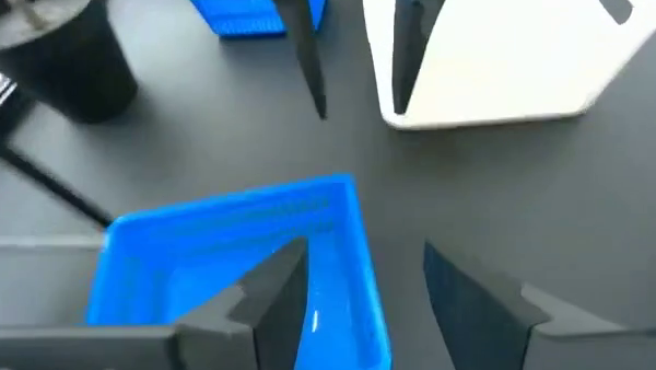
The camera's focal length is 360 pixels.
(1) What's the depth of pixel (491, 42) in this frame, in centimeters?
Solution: Around 23.4 centimeters.
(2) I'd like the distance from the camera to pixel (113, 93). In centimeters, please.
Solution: Around 35.9 centimeters.
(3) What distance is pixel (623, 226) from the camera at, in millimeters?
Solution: Around 240 millimeters.
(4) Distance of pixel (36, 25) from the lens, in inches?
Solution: Around 12.2 inches.
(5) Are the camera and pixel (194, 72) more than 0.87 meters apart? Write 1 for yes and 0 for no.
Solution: 0
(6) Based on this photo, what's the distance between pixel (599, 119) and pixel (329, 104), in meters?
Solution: Around 0.236 meters.
